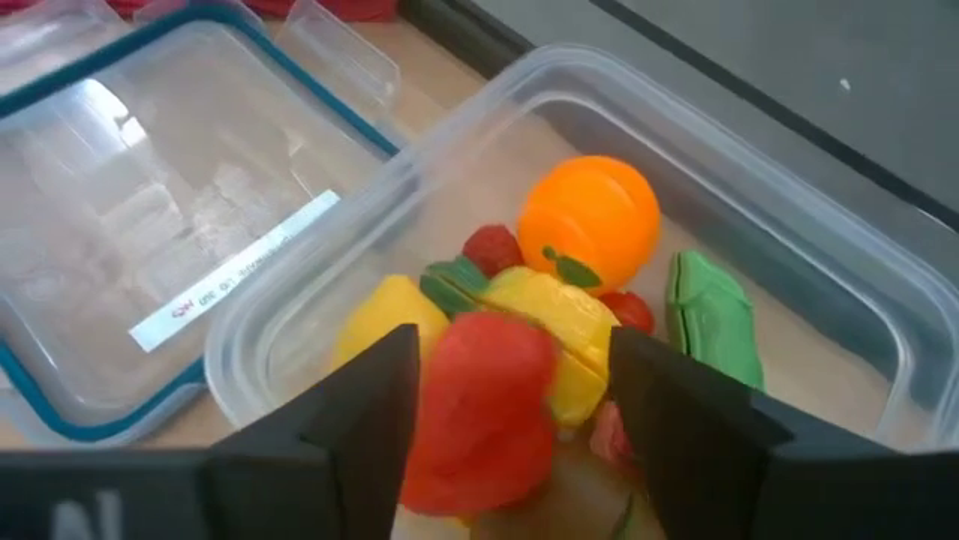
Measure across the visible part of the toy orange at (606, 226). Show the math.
Physical span: about 5.0 cm
Opposite edges: (529, 194), (653, 247)
Span in the image = sqrt((653 - 529)^2 + (247 - 194)^2) = 135 px
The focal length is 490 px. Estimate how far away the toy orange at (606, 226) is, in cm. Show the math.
Distance from the camera = focal length * physical span / span in the image = 490 * 5.0 / 135 = 18.1 cm
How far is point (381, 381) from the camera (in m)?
0.074
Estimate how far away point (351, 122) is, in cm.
23.4
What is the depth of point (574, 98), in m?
0.190
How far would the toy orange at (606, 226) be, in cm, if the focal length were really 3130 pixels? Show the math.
Distance from the camera = focal length * physical span / span in the image = 3130 * 5.0 / 135 = 115.9 cm
